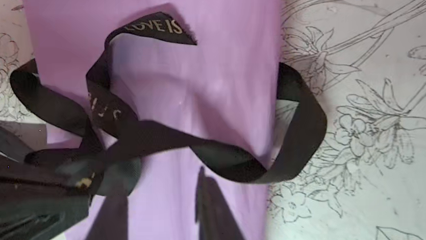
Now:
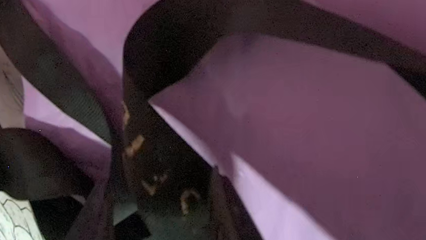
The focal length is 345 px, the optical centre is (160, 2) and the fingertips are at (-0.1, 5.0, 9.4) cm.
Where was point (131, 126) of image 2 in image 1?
[92, 96]
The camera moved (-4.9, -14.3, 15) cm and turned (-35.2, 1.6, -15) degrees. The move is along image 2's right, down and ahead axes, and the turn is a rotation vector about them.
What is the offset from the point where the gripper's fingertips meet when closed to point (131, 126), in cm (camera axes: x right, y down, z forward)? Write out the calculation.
Match in image 1: (92, 96)
Lens distortion: small
With the camera's turn undone = (92, 96) rotated by (35.2, -1.6, 15) degrees = (85, -145)
Parallax in y = -145 - 126 = -271 px
Pixels from centre = -145 - 2 = -147 px
Depth = (focal length · move down - pixels from centre · move ahead) / parallax = (345 · (-14.3) - (-147) · 15) / (-271) = (-4933.5 - (-2205)) / (-271) = -2728.5 / (-271) = 10.1 cm
Right of the camera ≈ -0.8 cm
Down from the camera ≈ 3.4 cm
Offset = (right, down, depth) - fingertips = (-0.8, 3.4, 10.1) - (-0.1, 5.0, 9.4) = (-0.7, -1.6, 0.7) cm
Would closing now pinch that exact spot? maybe
